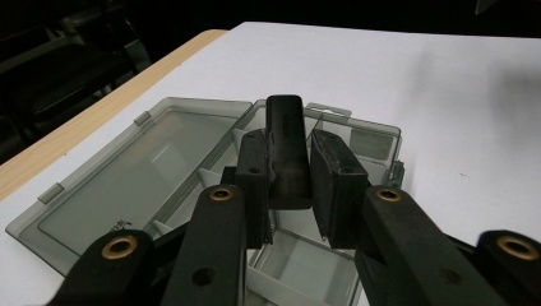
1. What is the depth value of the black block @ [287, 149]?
4.0 inches
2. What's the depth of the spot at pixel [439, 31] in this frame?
18.7 inches
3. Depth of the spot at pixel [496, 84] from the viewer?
12.4 inches
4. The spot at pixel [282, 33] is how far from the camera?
18.7 inches
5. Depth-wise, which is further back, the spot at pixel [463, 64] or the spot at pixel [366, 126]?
the spot at pixel [463, 64]
